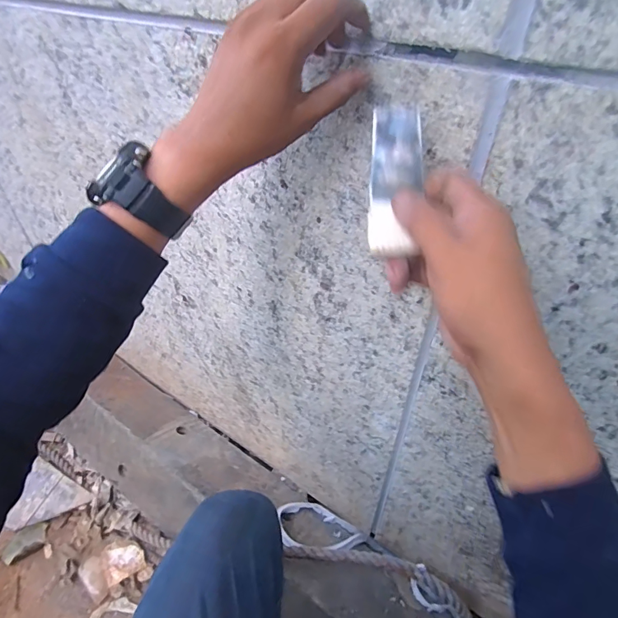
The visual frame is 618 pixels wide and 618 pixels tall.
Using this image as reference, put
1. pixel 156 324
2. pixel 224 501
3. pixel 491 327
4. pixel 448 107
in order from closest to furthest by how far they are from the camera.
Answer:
pixel 491 327 → pixel 448 107 → pixel 224 501 → pixel 156 324

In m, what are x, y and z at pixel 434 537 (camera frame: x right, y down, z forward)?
(0.197, 0.359, 0.642)

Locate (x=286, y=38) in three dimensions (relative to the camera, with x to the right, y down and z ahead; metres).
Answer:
(-0.014, -0.165, 0.250)

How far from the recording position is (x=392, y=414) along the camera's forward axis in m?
0.53

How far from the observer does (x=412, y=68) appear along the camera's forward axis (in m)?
0.29

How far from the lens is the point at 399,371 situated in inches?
18.91

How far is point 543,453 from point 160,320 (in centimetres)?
72.9

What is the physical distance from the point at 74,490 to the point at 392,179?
97.4 centimetres

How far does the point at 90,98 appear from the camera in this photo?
1.780 ft

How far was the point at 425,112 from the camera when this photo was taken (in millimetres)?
303

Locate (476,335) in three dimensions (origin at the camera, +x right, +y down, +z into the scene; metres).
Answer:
(0.096, 0.015, 0.234)

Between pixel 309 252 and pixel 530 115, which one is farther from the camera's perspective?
pixel 309 252

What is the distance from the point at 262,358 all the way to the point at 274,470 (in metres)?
0.37

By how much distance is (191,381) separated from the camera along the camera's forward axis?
2.946ft

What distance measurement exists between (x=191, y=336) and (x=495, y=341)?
0.63 metres

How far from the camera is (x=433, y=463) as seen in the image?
21.19 inches

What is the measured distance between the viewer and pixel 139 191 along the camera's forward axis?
0.27 meters

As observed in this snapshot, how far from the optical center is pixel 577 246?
29.3 cm

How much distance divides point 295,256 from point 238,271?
120 millimetres

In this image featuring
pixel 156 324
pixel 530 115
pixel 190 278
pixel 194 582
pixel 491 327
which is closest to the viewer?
pixel 491 327

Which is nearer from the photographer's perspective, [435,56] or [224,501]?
[435,56]

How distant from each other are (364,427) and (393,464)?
0.241 feet

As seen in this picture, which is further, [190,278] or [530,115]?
[190,278]
